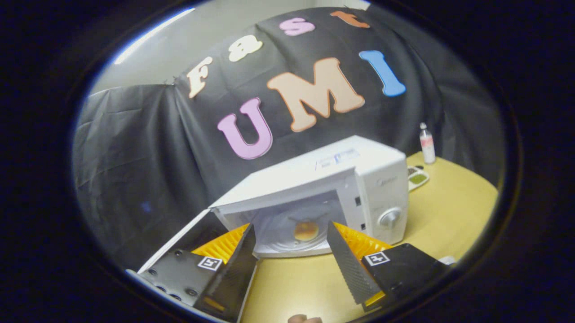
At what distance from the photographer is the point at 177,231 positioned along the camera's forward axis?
2.253 ft

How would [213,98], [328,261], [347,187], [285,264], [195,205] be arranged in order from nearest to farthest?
1. [347,187]
2. [328,261]
3. [285,264]
4. [213,98]
5. [195,205]

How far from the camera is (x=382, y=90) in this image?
19.21 inches

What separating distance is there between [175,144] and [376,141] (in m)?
1.140

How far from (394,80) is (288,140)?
26.01 inches

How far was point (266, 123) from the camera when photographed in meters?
0.650

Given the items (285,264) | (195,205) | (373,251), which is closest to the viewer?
(373,251)

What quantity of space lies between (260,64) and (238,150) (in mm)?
532

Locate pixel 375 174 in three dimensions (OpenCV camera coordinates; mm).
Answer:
(126, 16, 182)

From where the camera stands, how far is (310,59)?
0.510 m

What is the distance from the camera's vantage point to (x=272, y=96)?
23.88 inches

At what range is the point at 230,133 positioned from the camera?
2.239 feet

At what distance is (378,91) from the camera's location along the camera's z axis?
49.4cm

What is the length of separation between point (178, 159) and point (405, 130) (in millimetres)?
1306

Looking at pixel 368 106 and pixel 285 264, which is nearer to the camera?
pixel 285 264

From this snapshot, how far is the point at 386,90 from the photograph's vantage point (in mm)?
482

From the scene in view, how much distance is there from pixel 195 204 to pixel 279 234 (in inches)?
29.07

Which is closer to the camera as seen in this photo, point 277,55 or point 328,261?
point 328,261

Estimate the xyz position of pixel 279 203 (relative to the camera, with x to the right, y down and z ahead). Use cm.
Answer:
(-1.7, 8.3, 26.2)

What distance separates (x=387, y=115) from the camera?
1.707ft

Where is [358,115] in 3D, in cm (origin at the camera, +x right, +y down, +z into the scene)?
(31.0, -24.7, 55.3)

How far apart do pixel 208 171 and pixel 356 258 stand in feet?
2.776

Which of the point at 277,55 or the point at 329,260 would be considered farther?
the point at 277,55
